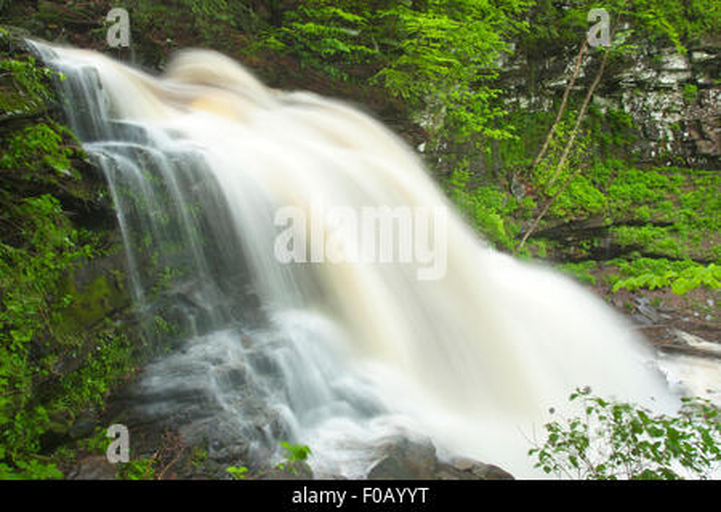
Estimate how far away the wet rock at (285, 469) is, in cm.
277.9
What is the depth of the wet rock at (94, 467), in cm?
267.4
